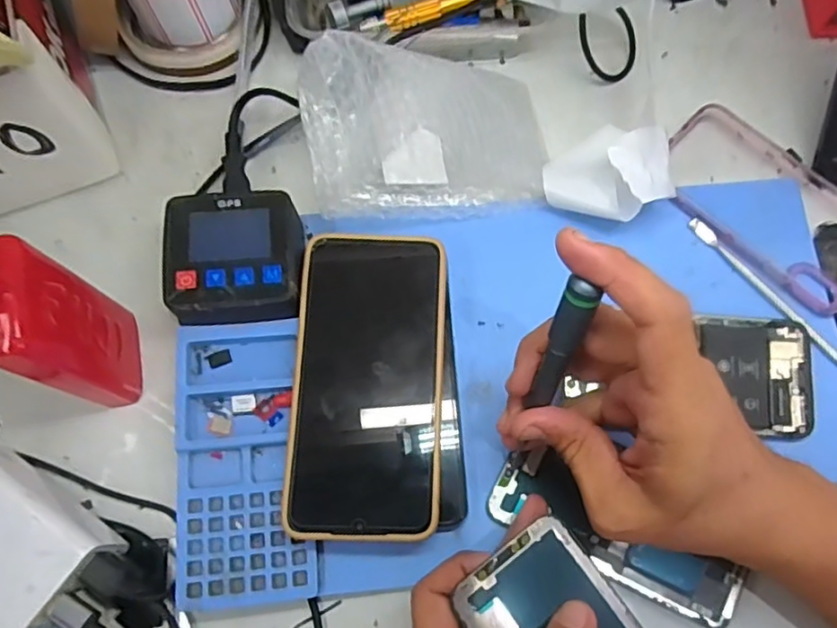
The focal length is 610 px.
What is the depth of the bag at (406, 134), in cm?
35.5
